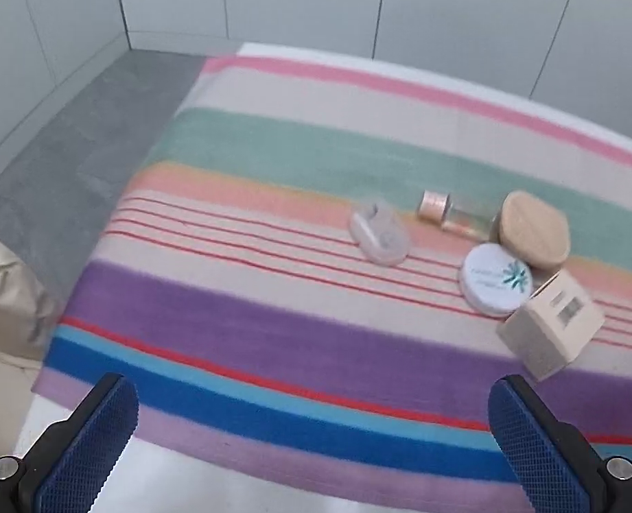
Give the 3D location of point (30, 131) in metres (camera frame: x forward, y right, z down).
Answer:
(1.035, -0.873, -0.385)

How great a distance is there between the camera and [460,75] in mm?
1078

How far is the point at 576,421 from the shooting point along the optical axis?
243 millimetres

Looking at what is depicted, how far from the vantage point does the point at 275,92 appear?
423 millimetres

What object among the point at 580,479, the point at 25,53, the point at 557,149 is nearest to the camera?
the point at 580,479

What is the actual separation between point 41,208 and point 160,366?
2.979ft

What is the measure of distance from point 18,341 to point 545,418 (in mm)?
341

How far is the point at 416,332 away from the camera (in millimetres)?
280

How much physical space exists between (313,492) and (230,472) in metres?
0.050

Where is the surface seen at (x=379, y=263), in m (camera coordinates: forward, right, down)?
(0.304, 0.046, 0.005)

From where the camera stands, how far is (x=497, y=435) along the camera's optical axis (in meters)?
0.102

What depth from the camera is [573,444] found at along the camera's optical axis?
0.072m

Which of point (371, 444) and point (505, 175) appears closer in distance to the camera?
point (371, 444)

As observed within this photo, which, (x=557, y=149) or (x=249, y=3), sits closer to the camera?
(x=557, y=149)

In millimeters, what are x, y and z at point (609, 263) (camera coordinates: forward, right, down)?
(323, 273, 6)

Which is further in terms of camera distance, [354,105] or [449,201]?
[354,105]

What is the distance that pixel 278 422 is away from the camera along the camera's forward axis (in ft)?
0.790

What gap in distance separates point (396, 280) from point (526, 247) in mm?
103

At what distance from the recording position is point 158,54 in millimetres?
1310

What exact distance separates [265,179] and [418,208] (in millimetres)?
129

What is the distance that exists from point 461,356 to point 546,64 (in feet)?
3.411

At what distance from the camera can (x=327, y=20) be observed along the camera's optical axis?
3.512 ft

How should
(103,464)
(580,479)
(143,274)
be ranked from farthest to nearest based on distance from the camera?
(143,274) → (103,464) → (580,479)
